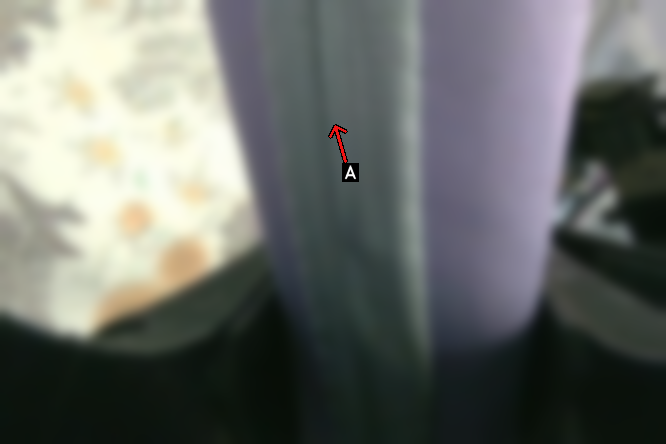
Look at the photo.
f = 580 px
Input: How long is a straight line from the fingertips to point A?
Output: About 8.5 cm.
